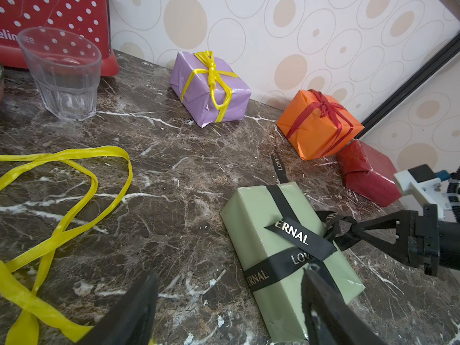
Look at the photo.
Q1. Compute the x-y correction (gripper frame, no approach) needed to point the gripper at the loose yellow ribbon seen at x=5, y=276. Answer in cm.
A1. Left by 19.0 cm and down by 6.0 cm

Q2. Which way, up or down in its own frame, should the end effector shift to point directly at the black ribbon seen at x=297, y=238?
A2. Down

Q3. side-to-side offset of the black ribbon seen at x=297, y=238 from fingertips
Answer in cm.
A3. Right by 9.0 cm

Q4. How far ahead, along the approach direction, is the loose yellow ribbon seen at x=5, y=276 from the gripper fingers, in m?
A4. 0.047 m

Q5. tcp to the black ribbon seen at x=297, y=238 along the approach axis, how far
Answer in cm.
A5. 12.4 cm

